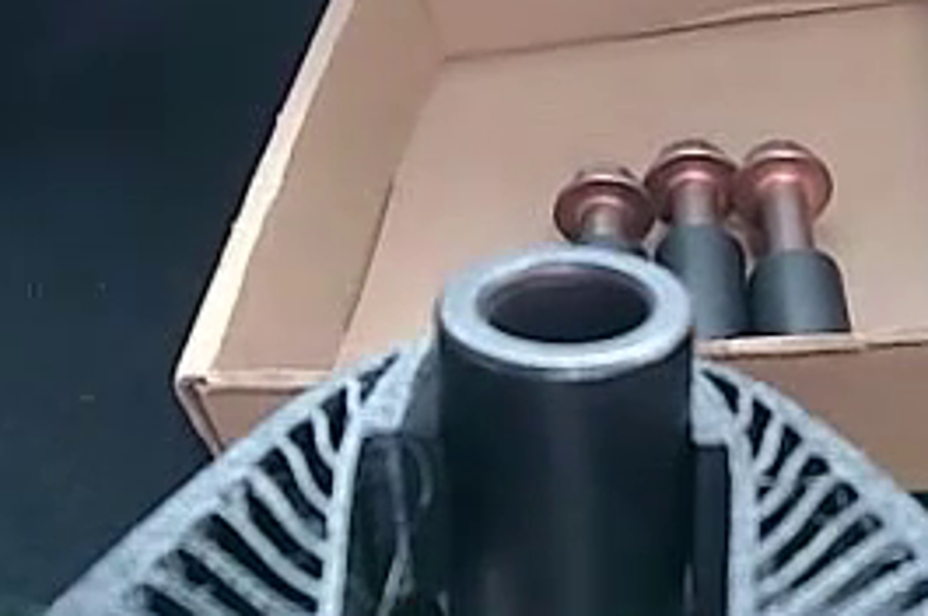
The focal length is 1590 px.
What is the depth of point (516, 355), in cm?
11.8
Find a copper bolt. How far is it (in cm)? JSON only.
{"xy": [779, 190], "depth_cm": 31.7}
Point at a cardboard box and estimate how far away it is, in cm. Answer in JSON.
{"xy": [842, 8], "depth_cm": 38.3}
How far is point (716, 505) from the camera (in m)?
0.121
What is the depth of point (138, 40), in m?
0.451
